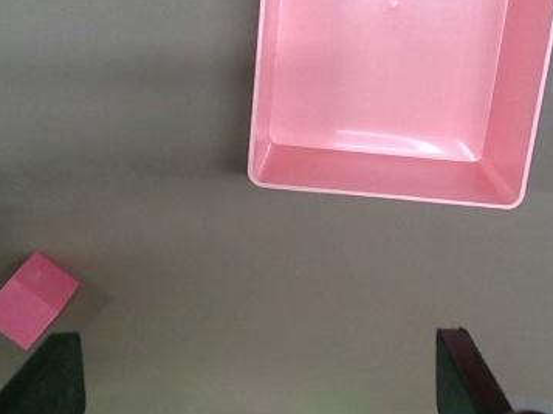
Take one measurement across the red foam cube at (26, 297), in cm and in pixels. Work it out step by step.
Physical size ≈ 6.0 cm
Edge pixels: (8, 282), (53, 320)
Size in pixels = √((53 - 8)² + (320 - 282)²) = 59 px
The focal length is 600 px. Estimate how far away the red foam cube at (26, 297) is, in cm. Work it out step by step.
Depth = focal length × physical size / size in pixels = 600 × 6.0 / 59 = 61.0 cm
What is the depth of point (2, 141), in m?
0.622
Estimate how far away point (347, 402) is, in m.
0.689
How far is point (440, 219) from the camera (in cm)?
63.1
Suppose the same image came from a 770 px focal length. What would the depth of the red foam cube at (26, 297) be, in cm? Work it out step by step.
Depth = focal length × physical size / size in pixels = 770 × 6.0 / 59 = 78.3 cm
